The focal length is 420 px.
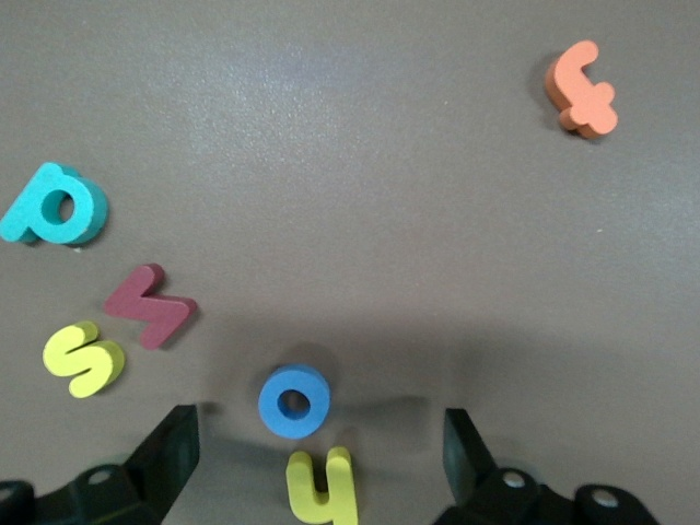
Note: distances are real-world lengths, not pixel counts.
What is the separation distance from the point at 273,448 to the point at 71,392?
74mm

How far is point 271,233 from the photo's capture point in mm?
152

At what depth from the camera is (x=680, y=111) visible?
149 mm

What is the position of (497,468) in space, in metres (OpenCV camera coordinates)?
(0.038, 0.054, 0.112)

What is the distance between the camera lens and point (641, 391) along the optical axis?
15.6 cm

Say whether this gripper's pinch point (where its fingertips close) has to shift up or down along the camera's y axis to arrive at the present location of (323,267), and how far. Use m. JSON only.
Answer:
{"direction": "up", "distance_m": 0.059}

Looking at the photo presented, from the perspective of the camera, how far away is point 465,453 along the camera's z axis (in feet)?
0.391

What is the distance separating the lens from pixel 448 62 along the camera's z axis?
148 mm

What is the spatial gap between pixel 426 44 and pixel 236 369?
134mm

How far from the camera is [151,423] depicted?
0.513ft

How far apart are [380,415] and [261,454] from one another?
47mm

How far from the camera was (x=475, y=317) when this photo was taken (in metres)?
0.154

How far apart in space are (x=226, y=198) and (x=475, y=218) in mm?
89

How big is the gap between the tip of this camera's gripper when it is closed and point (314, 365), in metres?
0.024

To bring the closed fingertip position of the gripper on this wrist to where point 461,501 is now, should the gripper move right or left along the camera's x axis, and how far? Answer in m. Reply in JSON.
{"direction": "right", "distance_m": 0.043}

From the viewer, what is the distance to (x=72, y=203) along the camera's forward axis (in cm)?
14.9

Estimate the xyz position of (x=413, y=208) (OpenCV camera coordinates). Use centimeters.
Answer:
(2.2, -2.0, 15.1)

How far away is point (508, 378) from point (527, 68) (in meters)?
0.112

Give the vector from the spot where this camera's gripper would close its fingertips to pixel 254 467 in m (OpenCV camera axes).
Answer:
(-0.026, 0.016, -0.006)

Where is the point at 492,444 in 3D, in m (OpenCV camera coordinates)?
(0.052, 0.067, 0.157)

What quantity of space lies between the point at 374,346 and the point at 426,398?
2.7cm

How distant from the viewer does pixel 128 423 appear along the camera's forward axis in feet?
0.513
